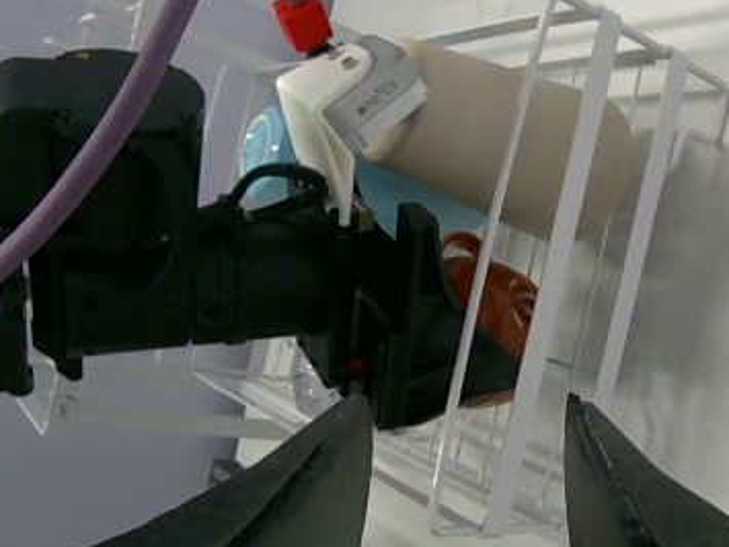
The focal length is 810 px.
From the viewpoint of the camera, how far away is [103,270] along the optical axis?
32.2 centimetres

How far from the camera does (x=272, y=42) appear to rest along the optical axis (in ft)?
2.944

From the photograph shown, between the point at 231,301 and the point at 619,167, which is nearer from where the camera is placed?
the point at 231,301

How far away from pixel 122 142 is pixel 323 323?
125 millimetres

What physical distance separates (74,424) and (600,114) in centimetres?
35.0

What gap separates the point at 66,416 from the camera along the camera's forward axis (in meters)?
0.499

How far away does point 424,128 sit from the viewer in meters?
0.368

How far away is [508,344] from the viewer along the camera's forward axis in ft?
1.306

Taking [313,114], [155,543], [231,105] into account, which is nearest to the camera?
[155,543]

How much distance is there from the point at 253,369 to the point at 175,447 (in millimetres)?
180

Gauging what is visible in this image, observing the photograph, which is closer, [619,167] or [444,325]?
[444,325]

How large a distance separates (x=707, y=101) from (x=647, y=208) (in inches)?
3.06

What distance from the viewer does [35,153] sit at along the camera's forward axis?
0.295m

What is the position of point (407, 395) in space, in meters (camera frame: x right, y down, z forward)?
(0.020, 0.055, 0.361)

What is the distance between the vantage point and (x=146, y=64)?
27.3 cm

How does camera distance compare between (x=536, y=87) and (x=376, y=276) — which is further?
(x=536, y=87)

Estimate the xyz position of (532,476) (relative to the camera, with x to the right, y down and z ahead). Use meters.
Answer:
(0.106, 0.128, 0.496)

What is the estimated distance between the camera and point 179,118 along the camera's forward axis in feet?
0.983

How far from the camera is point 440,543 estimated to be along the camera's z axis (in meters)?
0.560

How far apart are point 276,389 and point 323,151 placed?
411 millimetres

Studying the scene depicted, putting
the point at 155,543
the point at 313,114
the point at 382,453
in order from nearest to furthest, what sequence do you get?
the point at 155,543 → the point at 313,114 → the point at 382,453

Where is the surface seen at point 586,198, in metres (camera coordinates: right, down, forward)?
(0.116, -0.039, 0.413)
